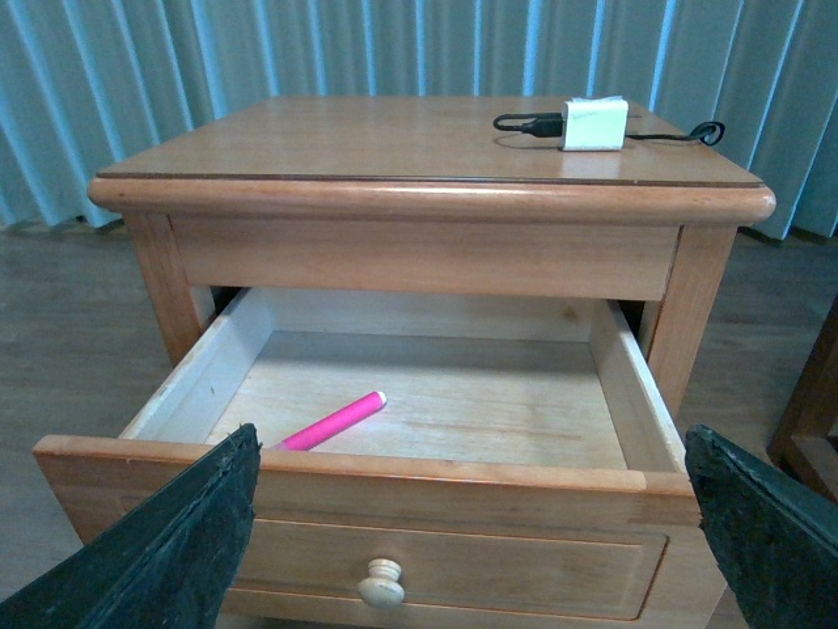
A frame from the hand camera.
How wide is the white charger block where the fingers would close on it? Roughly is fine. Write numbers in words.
Five centimetres.
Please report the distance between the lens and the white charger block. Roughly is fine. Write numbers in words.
Forty-one centimetres.
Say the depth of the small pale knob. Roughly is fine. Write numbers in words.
Twenty-seven centimetres.
